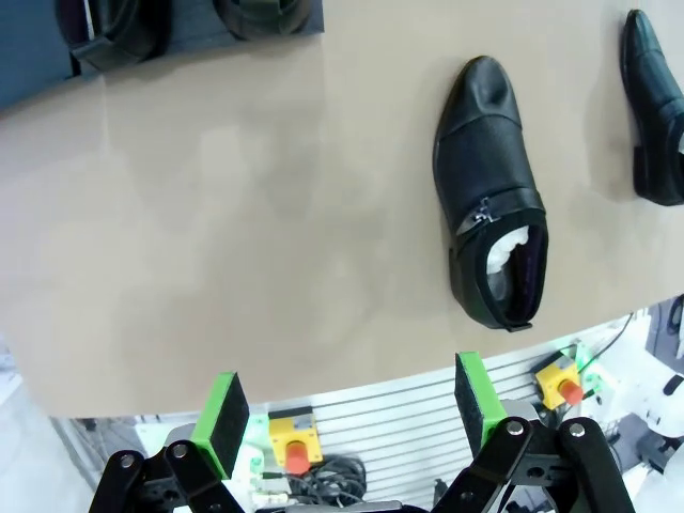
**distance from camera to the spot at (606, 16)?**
355 millimeters

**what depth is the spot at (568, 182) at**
413 millimeters

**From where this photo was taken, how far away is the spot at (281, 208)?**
374 millimeters

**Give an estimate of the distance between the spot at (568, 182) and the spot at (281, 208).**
340 millimeters

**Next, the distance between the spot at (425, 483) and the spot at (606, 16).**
886 millimeters

